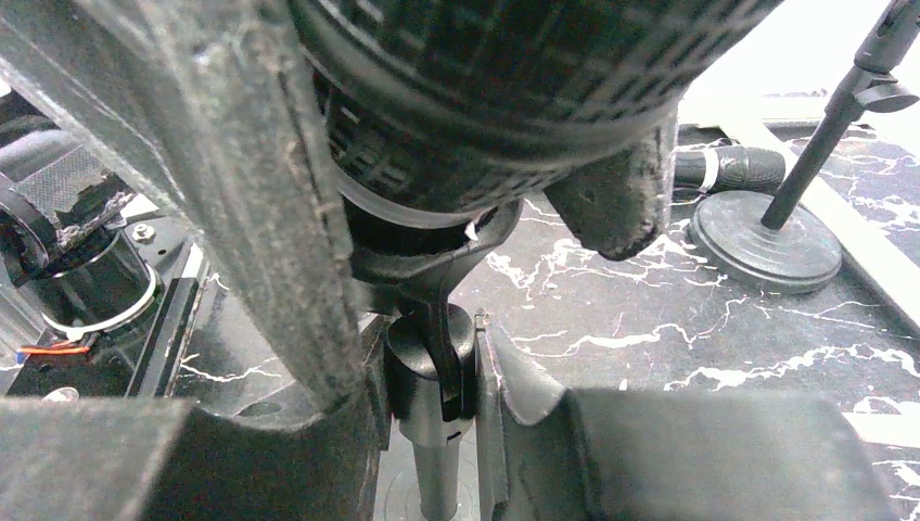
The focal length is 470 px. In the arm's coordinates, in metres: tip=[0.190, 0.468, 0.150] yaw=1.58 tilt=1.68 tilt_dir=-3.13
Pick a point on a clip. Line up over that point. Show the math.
Clip: pixel (432, 364)
Going straight down, the gripper lands at: (439, 492)
Error right in the image: about 0.001 m
Error up in the image: about -0.037 m (as if seen from straight overhead; perspective puts the point's pixel above the landing spot)
Image right, in the arm's axes = (cos(yaw), sin(yaw)) = (cos(1.58), sin(1.58)) = (-0.009, 1.000)
Image up, in the arm's axes = (-sin(yaw), cos(yaw)) = (-1.000, -0.009)
Move = error right * image right + error up * image up = 0.001 * (-0.009, 1.000) + (-0.037) * (-1.000, -0.009) = (0.037, 0.001) m
Target = tip + move = (0.190, 0.468) + (0.037, 0.001) = (0.227, 0.469) m
Length of the move = sqrt(0.037^2 + 0.001^2) = 0.037 m
Lined up before the move (within 0.02 m)? 0.037 >= 0.02, so no
